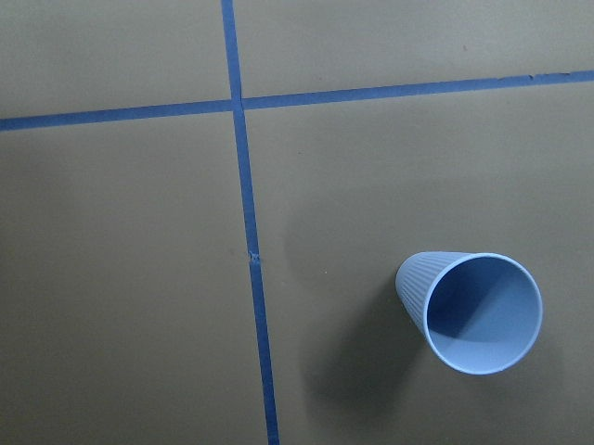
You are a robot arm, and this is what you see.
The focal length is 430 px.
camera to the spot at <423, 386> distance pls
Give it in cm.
40.1

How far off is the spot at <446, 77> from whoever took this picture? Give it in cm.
38.5

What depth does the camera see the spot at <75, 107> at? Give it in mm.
365

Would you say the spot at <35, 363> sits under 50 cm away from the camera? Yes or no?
Yes.

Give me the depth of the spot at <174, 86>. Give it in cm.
37.0

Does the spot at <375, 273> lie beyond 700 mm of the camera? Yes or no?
No.

